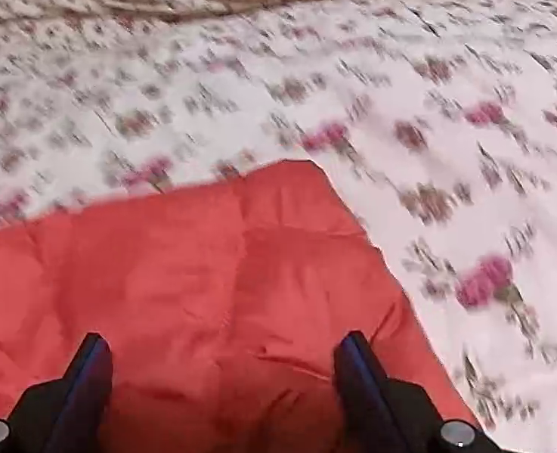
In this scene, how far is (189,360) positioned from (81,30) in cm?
84.1

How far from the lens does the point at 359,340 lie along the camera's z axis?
0.106 metres

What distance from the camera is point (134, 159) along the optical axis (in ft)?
0.854

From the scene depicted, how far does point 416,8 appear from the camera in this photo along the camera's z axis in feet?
1.647

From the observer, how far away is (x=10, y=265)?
0.143m

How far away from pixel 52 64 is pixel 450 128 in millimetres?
511

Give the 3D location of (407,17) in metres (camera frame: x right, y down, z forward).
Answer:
(0.155, -0.238, 0.484)

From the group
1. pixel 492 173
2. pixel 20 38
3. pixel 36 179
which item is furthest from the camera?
pixel 20 38

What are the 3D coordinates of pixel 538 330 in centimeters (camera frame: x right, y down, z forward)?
(10.3, 4.0, 15.9)

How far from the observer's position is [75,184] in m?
0.253

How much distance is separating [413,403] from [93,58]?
549mm

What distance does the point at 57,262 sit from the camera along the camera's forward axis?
14.4 centimetres

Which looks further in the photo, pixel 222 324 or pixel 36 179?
pixel 36 179

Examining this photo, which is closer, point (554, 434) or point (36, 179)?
point (554, 434)

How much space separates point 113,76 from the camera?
451mm

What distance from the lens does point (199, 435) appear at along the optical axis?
10.1 cm

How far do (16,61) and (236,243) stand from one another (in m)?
0.681

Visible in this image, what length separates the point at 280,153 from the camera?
0.814 ft

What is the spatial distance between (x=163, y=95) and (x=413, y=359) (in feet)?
0.829

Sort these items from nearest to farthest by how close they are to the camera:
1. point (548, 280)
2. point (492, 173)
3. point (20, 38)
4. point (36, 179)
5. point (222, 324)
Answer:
point (222, 324)
point (548, 280)
point (492, 173)
point (36, 179)
point (20, 38)

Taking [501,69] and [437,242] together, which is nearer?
[437,242]

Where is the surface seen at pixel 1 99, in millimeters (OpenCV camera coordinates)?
(-349, -165, 499)

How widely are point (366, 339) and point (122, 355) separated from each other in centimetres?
6.4
